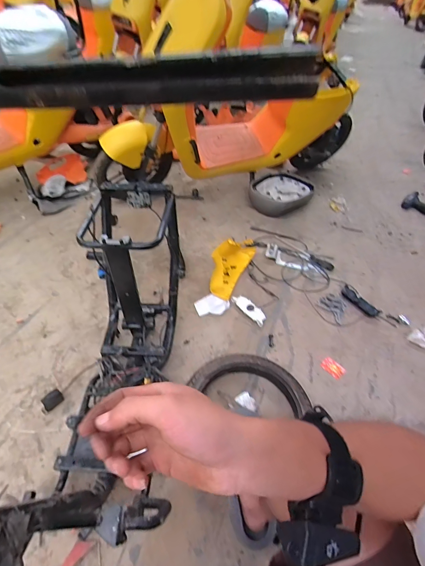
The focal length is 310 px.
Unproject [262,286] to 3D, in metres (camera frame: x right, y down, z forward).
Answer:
(0.200, 0.014, 1.234)

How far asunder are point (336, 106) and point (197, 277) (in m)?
1.030

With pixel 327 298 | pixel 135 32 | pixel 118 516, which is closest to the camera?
pixel 118 516

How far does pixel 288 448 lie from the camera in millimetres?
249

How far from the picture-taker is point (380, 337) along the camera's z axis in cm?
111.8

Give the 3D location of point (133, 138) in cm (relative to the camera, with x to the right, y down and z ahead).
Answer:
(-31.8, -58.1, 125.3)

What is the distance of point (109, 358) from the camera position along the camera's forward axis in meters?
0.904

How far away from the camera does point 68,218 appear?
145.4cm

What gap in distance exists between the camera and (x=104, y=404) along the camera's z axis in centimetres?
25.9

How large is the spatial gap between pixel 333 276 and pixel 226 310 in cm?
51.1

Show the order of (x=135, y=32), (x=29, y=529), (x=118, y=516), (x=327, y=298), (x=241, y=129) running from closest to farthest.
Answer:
1. (x=29, y=529)
2. (x=118, y=516)
3. (x=327, y=298)
4. (x=241, y=129)
5. (x=135, y=32)

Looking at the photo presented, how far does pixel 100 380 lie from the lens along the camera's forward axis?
0.884 meters

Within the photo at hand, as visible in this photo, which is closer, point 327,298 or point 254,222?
point 327,298

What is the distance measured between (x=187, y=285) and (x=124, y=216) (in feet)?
1.882

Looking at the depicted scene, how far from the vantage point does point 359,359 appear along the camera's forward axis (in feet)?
3.395

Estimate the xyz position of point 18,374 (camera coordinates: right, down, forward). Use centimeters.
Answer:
(-57.5, 27.2, 92.6)

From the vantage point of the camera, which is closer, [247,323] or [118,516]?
[118,516]

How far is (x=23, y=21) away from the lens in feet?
4.096

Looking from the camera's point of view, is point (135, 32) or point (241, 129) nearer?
point (241, 129)

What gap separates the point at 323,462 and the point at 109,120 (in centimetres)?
187.9

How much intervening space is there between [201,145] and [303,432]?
4.799ft

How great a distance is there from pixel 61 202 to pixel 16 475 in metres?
1.167

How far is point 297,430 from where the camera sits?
26.0 centimetres
